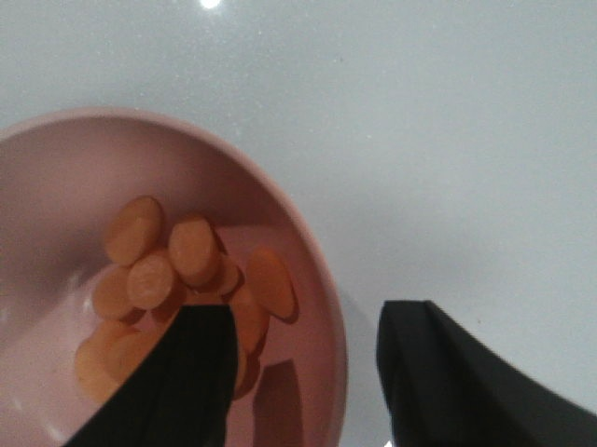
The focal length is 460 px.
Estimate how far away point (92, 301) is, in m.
0.173
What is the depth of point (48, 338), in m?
0.172
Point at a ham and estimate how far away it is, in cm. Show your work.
Pixel: (195, 250)
Edge pixels: (184, 221), (206, 282)
Size in the image = sqrt((206 - 184)^2 + (282 - 221)^2) = 65 px
Real size ≈ 2.4 cm
Depth = focal length * real size / size in the image = 460 * 2.4 / 65 = 17.0 cm
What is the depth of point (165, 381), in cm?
8.2
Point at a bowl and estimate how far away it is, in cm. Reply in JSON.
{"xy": [65, 178], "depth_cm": 15.5}
